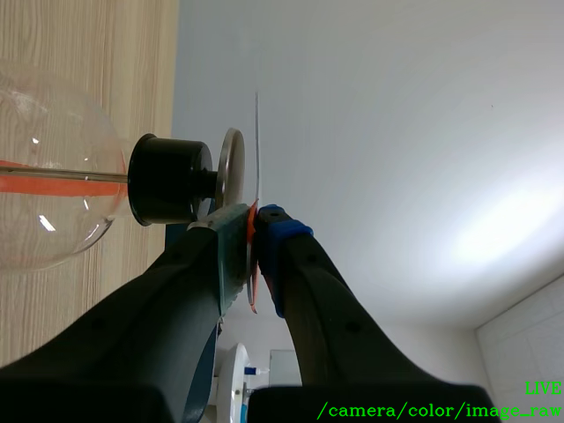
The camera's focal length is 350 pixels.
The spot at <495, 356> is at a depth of 7.7 ft.
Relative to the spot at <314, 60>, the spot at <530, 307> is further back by 3.6 ft.
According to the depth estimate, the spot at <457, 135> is 3.9 ft from the camera.
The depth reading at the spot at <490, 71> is 3.3 ft.
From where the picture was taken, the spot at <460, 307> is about 7.5 ft away.
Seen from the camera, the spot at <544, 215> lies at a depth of 4.9 ft.
